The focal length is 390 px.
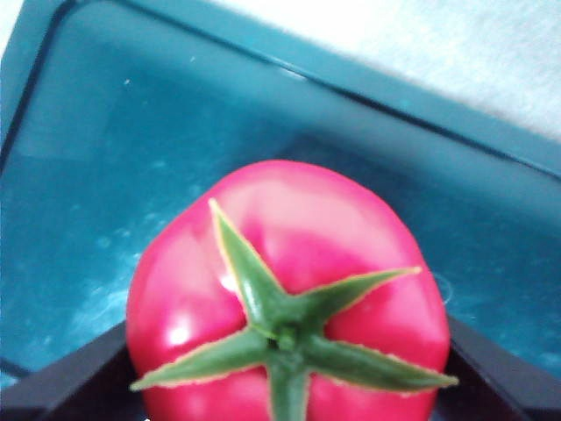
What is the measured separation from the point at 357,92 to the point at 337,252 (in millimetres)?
73

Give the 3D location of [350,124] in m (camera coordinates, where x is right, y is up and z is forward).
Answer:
(0.021, 0.028, 0.131)

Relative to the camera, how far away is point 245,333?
69 millimetres

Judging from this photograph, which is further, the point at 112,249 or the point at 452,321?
the point at 112,249

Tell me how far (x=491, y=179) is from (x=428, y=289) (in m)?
0.07

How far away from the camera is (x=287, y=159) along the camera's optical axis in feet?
0.43

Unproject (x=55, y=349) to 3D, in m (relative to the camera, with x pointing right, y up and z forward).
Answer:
(-0.082, -0.050, 0.141)

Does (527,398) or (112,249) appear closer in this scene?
(527,398)

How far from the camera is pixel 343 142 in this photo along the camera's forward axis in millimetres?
131

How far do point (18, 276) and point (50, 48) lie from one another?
8.0 cm

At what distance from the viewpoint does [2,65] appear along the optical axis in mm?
136

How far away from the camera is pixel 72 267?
0.456 feet

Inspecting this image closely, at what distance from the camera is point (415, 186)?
0.13m

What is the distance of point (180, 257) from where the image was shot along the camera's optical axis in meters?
0.08

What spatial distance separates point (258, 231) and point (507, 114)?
4.00 inches

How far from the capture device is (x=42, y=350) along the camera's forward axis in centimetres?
14.1

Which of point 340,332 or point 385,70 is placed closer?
point 340,332

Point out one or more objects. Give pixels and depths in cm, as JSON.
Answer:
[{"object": "tomato", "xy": [285, 325], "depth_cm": 6.8}, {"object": "tray floor", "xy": [106, 175], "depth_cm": 13.7}]
